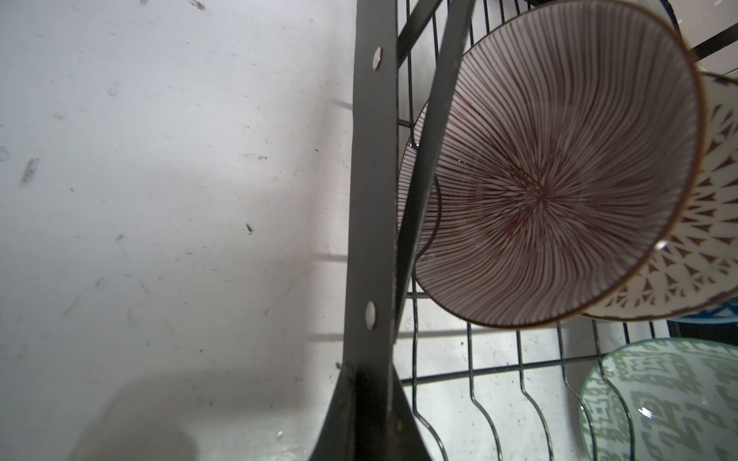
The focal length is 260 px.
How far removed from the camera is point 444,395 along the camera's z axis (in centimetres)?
15.0

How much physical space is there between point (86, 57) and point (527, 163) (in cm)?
21.3

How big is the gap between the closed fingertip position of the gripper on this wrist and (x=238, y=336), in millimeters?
65

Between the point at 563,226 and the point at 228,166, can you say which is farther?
the point at 228,166

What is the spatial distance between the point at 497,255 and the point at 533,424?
0.118 meters

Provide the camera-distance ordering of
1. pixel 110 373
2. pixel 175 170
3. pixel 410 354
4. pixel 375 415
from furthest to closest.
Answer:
pixel 410 354 > pixel 175 170 > pixel 110 373 > pixel 375 415

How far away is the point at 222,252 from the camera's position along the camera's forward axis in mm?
124

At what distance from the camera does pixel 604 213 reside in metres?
0.096

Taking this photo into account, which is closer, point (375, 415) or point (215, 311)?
point (375, 415)

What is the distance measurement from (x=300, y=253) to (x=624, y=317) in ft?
0.521

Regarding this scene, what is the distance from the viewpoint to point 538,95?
116 mm

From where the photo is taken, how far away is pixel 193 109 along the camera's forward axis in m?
0.131

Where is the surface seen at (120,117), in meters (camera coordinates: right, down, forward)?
(-0.113, -0.046, 0.119)

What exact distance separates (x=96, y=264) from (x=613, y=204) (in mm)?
201

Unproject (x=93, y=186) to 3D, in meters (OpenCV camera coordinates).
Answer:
(-0.117, -0.015, 0.111)

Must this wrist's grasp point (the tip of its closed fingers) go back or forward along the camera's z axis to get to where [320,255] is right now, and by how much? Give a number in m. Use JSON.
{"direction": "forward", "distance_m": 0.047}

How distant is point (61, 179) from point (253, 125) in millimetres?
80

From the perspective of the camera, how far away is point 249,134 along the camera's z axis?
0.454 ft

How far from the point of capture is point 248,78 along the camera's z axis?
0.144 m

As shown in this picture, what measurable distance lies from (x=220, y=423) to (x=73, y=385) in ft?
0.178

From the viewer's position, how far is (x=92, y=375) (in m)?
0.100

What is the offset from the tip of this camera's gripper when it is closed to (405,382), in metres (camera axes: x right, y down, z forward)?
(0.022, 0.031, 0.050)

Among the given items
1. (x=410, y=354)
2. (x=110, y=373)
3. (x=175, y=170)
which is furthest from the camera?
(x=410, y=354)

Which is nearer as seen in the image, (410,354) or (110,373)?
(110,373)

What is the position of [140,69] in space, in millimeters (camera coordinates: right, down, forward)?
(-110, -70, 126)

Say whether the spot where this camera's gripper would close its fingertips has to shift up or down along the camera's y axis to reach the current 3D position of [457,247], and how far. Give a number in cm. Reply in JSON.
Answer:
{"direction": "up", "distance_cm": 4.0}

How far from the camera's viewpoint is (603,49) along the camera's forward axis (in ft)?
0.285
